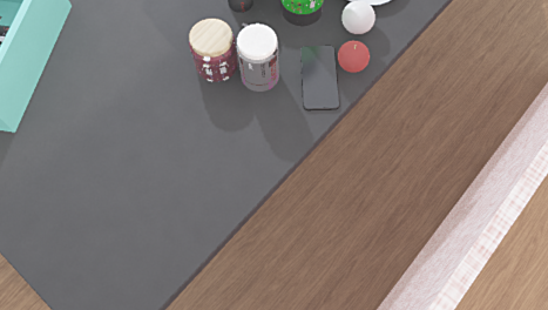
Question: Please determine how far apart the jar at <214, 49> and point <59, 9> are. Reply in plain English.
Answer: roughly 0.366 m

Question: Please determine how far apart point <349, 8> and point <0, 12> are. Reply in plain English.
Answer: roughly 0.724 m

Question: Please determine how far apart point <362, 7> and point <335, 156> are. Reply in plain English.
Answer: roughly 0.930 m

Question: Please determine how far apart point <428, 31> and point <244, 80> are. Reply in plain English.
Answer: roughly 1.346 m

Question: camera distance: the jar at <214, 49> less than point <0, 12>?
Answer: Yes

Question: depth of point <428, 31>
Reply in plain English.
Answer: Somewhere near 2.114 m.

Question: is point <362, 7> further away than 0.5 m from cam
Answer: Yes

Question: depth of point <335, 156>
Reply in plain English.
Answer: Approximately 1.908 m.

